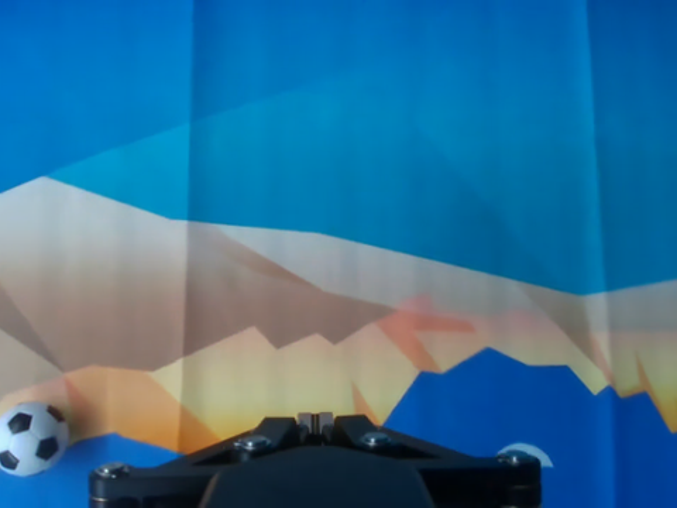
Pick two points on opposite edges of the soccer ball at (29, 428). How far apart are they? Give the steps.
Physical size ≈ 3.3 cm
Edges: (29, 402), (29, 474)
Size in the image = 474 − 402 = 72 px
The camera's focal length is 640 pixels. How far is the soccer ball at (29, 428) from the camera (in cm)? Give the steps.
Distance = focal length × physical size / size in the image = 640 × 3.3 / 72 = 29.3 cm
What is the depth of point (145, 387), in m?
0.338
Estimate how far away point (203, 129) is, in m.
0.354
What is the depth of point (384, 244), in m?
0.351
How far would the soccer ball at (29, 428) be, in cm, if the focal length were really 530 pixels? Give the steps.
Distance = focal length × physical size / size in the image = 530 × 3.3 / 72 = 24.3 cm
